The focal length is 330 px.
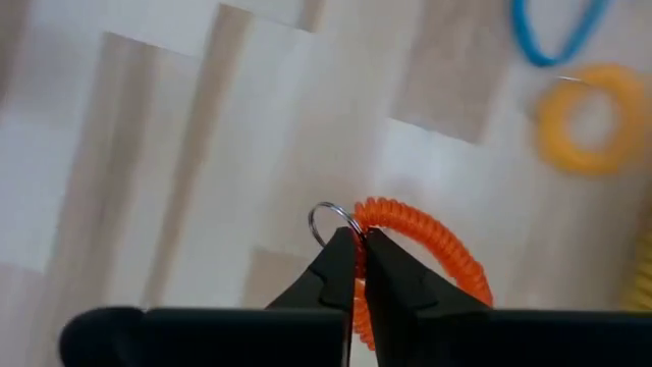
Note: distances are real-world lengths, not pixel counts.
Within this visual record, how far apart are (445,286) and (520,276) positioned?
123 millimetres

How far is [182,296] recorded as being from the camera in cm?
15.3

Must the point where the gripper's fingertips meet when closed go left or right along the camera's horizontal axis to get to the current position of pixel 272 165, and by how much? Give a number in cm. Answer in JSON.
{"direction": "left", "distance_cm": 3.5}

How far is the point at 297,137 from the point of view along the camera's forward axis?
0.15 metres

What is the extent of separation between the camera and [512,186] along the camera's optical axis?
0.16m

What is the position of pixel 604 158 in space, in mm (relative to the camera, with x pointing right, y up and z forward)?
(134, 13, 158)

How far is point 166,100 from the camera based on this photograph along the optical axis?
146 mm

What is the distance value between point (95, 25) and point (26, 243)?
101 millimetres

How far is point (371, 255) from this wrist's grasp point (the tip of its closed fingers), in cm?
2.3

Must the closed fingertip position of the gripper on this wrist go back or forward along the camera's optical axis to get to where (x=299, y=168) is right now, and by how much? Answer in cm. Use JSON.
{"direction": "forward", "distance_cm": 4.3}

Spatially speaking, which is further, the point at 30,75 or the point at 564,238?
the point at 564,238

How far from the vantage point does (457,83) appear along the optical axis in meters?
0.15

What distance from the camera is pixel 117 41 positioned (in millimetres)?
143

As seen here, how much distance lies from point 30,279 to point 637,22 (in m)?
0.30

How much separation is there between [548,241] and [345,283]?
0.14 metres

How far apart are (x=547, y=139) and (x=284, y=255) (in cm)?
13.4

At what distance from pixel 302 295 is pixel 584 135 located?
0.17m

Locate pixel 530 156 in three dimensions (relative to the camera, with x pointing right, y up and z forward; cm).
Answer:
(9.8, 1.4, 15.8)

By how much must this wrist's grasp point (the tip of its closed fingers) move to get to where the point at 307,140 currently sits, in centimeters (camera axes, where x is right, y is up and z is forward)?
(-1.9, 3.9, 4.2)

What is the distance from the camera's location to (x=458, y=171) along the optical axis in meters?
0.16

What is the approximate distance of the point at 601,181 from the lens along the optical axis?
0.531 ft

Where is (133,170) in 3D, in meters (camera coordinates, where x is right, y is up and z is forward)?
(-0.086, 0.006, 0.147)

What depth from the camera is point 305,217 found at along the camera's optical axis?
154 millimetres
